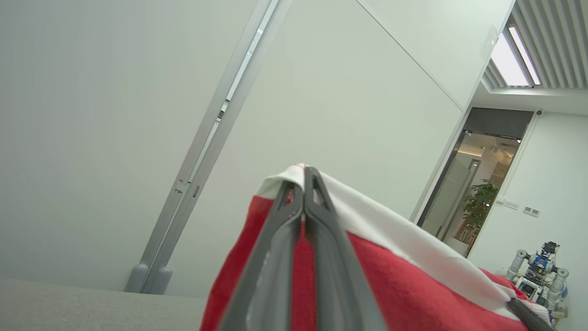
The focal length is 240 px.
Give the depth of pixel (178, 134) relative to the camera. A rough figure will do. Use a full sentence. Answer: The estimated depth of pixel (178, 134) from the camera is 632 millimetres.
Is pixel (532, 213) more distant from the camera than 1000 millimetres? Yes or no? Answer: yes
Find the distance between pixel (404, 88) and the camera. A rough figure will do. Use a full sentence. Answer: In camera coordinates, pixel (404, 88) has a depth of 952 millimetres.
